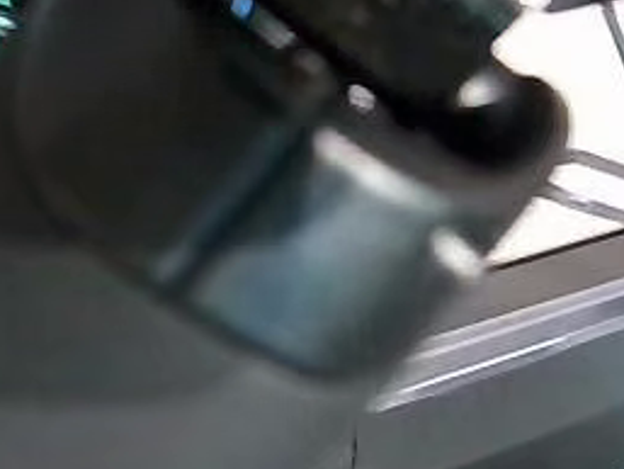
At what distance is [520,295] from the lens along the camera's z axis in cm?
91.3

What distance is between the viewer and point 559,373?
0.87 meters

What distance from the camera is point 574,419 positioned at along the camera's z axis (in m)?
0.94

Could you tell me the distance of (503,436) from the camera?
2.933 ft

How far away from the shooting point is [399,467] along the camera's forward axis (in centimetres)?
83.8
